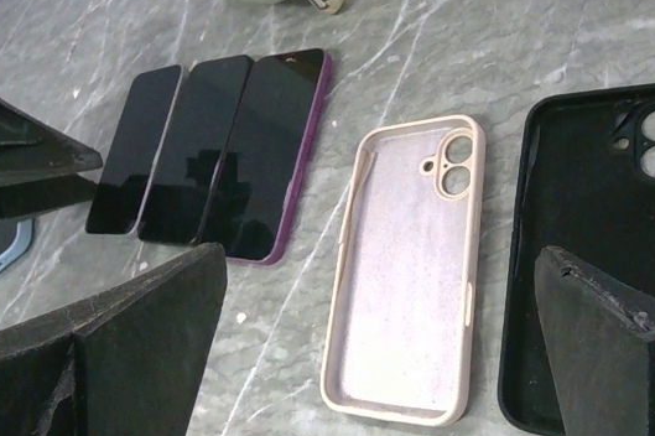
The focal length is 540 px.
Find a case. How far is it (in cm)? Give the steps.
Position in the image: (396, 359)
Edge pixels: (390, 421), (418, 122)
Size in pixels = √((418 - 390)² + (421 - 122)²) = 300 px
Real size ≈ 15.4 cm
Depth = focal length · real size / size in pixels = 540 · 15.4 / 300 = 27.7 cm
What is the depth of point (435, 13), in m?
0.33
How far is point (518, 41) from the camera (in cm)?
29.4
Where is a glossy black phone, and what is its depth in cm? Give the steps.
Position in the image: (211, 93)
Edge pixels: (162, 242), (220, 60)
Size in pixels = √((220 - 162)² + (242 - 60)²) = 191 px
Real size ≈ 14.3 cm
Depth = focal length · real size / size in pixels = 540 · 14.3 / 191 = 40.4 cm
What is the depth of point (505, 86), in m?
0.29
